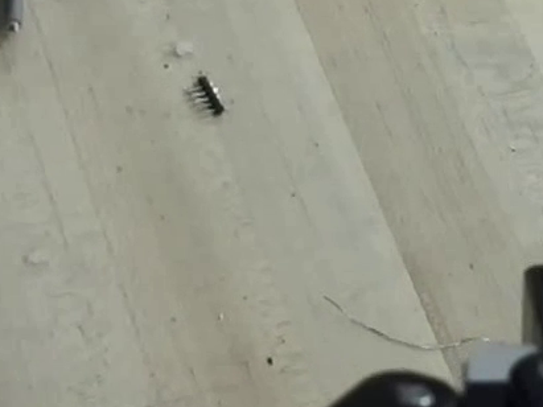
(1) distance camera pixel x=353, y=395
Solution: 12.1 centimetres
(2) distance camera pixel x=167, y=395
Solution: 29.8 centimetres
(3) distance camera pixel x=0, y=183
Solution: 31.9 centimetres
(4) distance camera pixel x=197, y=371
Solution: 30.3 centimetres
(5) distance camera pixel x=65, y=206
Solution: 32.0 centimetres
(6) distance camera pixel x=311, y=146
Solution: 34.9 centimetres
